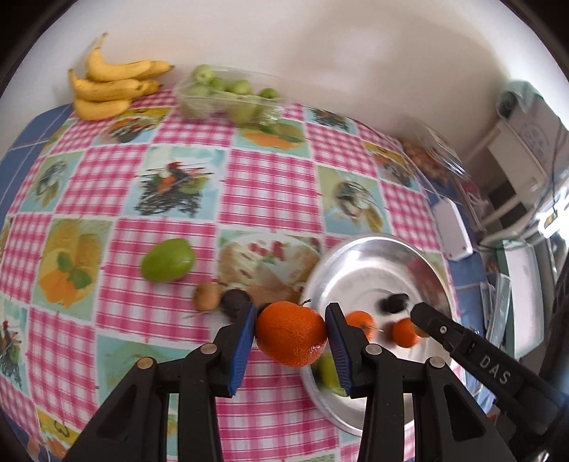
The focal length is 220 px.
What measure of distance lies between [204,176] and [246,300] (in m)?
0.164

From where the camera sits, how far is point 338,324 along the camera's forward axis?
0.305ft

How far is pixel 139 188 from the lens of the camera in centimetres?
21.5

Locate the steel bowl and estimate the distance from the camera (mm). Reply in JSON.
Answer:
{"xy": [359, 256], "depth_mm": 248}

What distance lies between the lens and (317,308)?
215mm

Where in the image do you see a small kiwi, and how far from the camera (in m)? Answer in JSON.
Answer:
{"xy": [206, 296], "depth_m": 0.175}

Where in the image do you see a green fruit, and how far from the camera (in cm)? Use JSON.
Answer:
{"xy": [167, 260], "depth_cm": 16.9}

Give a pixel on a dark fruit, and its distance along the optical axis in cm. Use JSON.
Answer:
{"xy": [233, 300], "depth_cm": 18.2}

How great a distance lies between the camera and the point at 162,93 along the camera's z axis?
0.305 m

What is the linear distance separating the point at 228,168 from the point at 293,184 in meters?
0.089

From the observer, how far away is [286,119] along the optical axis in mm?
353

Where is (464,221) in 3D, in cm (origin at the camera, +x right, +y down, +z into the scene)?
(44.3, -7.1, 41.6)

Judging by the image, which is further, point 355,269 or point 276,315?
point 355,269

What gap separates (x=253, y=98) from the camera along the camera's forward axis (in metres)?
0.266

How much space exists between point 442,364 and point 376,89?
0.517m

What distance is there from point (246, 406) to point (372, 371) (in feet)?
0.500

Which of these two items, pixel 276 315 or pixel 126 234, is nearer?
pixel 276 315

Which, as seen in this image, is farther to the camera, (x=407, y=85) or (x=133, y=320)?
(x=407, y=85)

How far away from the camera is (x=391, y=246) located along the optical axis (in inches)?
9.97

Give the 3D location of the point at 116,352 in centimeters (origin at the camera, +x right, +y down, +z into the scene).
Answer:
(-16.2, 9.6, 14.1)

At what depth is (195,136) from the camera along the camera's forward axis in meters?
0.270
